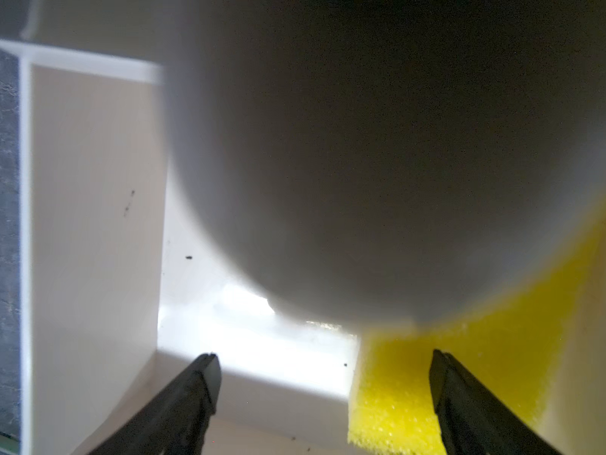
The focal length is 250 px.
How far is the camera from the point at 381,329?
11.7 cm

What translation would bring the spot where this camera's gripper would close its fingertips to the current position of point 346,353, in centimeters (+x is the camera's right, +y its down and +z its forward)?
(1.4, 0.8, 2.6)

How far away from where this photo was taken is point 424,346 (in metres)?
0.103

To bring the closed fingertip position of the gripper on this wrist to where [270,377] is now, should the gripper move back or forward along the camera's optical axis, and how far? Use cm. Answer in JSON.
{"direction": "forward", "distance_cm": 3.5}

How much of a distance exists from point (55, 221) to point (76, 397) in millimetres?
63

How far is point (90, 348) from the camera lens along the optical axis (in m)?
0.105

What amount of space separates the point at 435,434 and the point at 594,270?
9.1 cm

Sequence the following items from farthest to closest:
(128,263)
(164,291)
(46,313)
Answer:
1. (164,291)
2. (128,263)
3. (46,313)

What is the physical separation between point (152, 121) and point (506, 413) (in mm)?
156

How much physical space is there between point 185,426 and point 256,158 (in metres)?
0.094

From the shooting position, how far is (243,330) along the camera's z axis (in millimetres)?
131

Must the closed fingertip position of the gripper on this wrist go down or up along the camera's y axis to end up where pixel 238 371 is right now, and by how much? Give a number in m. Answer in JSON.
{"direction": "down", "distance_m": 0.019}

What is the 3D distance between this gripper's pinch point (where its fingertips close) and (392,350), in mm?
31

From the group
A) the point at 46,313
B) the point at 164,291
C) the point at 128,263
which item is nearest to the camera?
the point at 46,313

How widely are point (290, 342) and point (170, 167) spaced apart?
98 mm

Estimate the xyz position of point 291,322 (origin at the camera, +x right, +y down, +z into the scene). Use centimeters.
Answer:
(-0.5, 4.3, 12.6)

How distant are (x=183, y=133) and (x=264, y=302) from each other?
84 mm

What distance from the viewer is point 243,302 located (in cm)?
12.9

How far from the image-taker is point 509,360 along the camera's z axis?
10.5cm

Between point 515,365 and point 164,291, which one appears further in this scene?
point 164,291

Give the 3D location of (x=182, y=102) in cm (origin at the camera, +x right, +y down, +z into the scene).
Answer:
(-5.4, -5.3, 11.9)

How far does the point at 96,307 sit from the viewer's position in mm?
104

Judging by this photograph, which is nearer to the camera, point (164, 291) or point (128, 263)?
point (128, 263)

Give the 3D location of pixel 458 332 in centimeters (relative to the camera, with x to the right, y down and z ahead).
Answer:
(6.8, 4.3, 10.7)

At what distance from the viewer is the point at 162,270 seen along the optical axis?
0.134 metres

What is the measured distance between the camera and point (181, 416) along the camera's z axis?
79 millimetres

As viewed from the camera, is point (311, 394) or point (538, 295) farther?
point (311, 394)
